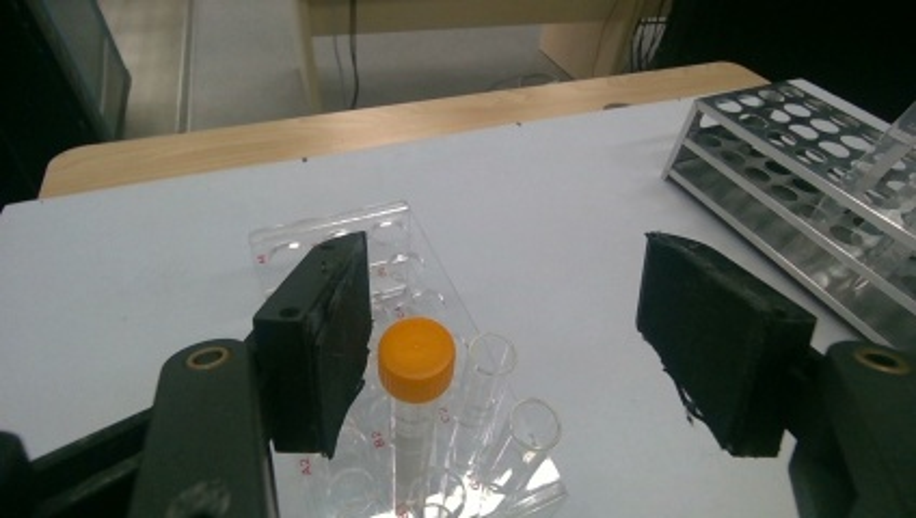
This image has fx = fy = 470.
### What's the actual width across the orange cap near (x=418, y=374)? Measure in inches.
About 0.8 inches.

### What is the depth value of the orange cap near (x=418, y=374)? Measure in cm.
Maybe 11.9 centimetres.

